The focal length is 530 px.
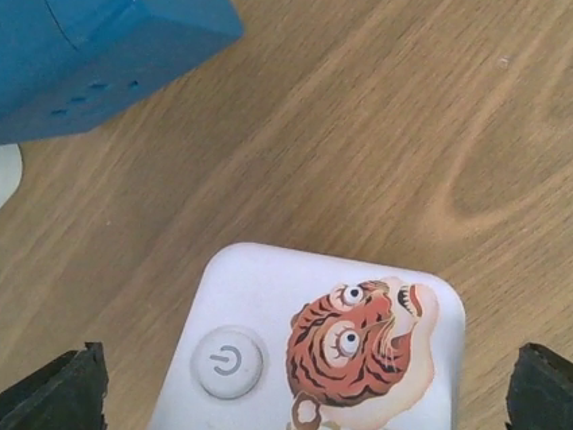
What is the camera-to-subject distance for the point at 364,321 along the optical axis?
0.103m

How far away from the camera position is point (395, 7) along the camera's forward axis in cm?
13.5

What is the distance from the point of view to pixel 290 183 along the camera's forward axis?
154 mm

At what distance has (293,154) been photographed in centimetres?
15.2

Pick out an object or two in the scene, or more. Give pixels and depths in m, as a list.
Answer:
- white box (301, 401): 0.101 m

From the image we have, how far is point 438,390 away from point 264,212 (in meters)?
0.077

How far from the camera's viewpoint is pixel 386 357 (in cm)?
10.1

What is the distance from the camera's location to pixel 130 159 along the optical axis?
165 millimetres

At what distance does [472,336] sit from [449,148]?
54mm

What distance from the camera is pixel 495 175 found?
139 millimetres

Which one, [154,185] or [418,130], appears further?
[154,185]

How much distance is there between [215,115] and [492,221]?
84 millimetres

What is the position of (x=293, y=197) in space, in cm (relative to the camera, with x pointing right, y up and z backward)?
(0.2, 0.5, -15.5)

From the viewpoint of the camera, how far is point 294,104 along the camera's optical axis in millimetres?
148

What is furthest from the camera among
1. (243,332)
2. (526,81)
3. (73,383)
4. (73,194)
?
(73,194)

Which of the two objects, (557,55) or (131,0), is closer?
(131,0)

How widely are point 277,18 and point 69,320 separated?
12.4 cm

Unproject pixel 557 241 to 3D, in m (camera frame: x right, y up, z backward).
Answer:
(0.072, -0.007, -0.139)
